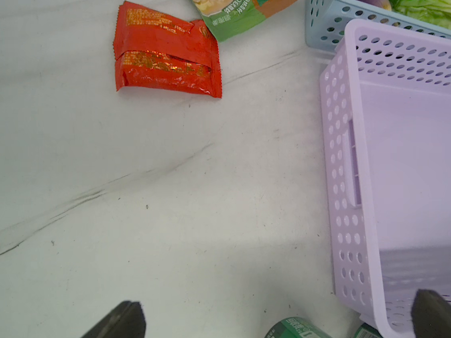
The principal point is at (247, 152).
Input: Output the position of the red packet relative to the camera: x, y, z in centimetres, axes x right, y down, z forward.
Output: [-8.5, -8.7, 25.1]
